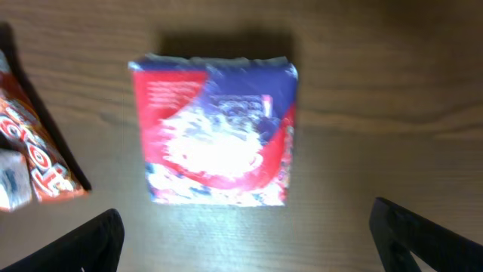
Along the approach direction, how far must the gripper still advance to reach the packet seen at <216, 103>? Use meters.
Approximately 0.11 m.
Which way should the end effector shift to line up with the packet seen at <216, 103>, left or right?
Left.
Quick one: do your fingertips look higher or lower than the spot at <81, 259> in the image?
Higher.
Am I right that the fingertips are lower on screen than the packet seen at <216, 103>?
Yes.
